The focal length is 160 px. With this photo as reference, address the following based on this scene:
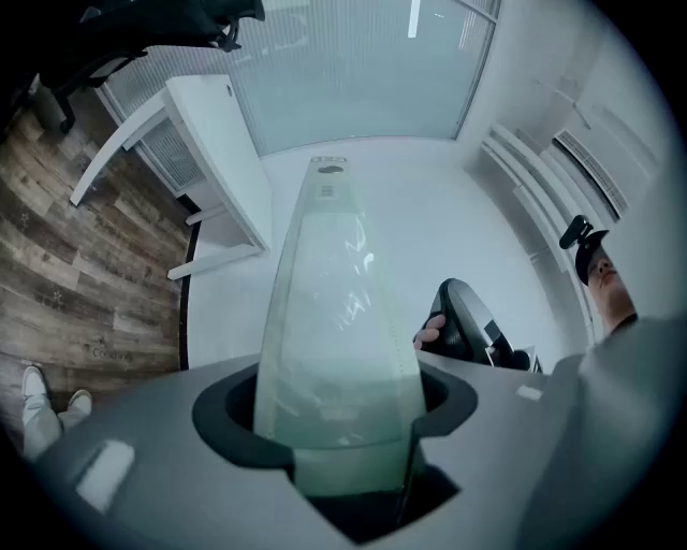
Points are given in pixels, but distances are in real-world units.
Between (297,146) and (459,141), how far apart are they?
1.460 m

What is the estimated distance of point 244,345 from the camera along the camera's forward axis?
685 millimetres

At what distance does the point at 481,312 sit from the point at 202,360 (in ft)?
3.586

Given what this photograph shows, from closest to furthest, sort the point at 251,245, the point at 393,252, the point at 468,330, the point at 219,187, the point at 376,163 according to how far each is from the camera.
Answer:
the point at 468,330 < the point at 219,187 < the point at 251,245 < the point at 393,252 < the point at 376,163

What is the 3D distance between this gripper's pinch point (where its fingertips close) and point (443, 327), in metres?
0.109

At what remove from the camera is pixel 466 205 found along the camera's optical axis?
1119 millimetres

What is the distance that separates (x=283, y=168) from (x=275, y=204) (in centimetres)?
27.6

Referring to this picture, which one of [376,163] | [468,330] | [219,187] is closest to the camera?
[468,330]

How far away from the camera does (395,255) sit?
2.982 ft

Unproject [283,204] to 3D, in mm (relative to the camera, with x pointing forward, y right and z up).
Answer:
(1057, -422, 490)

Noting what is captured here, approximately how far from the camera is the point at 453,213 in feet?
3.509

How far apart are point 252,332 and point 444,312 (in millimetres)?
829

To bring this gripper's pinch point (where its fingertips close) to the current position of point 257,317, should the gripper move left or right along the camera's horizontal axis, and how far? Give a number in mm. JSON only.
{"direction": "left", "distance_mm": 444}

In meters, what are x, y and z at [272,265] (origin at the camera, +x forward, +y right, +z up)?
(0.864, -0.401, 0.045)

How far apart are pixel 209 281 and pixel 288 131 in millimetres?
1039

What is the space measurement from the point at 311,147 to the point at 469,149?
1.580m

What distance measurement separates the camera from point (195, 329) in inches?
27.13

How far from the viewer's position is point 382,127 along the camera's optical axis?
90.5 centimetres

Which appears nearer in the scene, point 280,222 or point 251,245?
point 251,245

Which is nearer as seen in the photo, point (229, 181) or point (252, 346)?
point (229, 181)

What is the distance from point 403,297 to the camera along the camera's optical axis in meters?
0.804

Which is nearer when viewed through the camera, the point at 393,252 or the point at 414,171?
the point at 393,252

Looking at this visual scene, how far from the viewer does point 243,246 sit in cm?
78.1

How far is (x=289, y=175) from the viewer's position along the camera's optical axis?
1.070 meters

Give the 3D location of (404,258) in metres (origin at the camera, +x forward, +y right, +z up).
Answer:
(0.897, 0.349, 0.089)

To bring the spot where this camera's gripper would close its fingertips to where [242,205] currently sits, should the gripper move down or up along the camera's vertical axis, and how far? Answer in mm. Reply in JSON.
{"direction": "up", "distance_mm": 324}

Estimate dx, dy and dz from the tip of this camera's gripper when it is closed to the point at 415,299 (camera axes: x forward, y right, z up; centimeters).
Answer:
(68.8, 37.0, -7.9)
